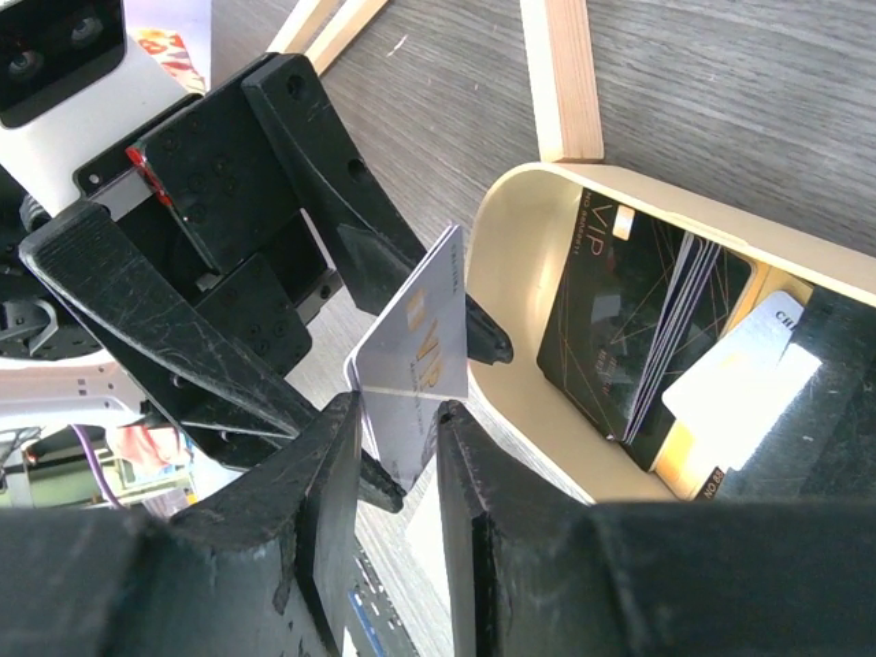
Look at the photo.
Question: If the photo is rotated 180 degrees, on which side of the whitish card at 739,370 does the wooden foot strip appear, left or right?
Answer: Right.

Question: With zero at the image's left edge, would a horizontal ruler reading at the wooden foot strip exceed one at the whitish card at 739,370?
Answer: No.

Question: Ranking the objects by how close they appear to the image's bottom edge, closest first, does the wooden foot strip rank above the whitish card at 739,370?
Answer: No.

